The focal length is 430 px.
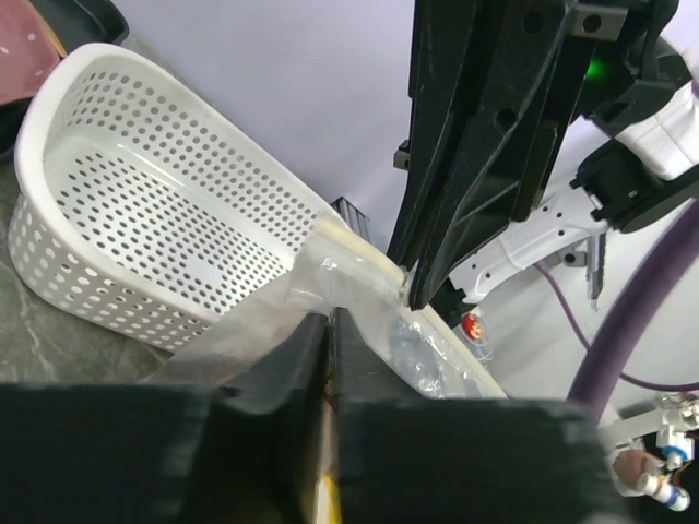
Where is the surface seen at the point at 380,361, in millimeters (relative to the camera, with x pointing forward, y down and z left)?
(94, 21, -7)

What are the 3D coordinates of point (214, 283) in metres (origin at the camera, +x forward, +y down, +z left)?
(0.415, 0.018, 0.130)

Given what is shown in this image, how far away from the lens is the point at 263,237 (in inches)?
20.48

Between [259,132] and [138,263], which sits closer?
[138,263]

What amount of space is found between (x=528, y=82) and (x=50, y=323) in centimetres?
30.6

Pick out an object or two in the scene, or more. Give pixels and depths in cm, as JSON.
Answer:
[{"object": "zipper", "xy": [355, 249], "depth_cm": 15.0}]

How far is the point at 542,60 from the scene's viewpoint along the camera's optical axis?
0.493 feet

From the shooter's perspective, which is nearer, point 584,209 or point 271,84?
point 584,209

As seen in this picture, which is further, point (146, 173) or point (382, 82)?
point (382, 82)

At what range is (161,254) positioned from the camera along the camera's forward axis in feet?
1.247

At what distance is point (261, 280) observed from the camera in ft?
1.575

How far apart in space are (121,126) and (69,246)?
0.217m

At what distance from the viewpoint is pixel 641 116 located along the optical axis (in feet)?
0.888

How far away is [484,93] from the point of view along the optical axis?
0.527ft

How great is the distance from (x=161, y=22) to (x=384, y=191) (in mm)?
465

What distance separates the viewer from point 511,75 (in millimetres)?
155

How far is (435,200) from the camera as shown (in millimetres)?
173

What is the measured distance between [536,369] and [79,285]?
1.686 metres
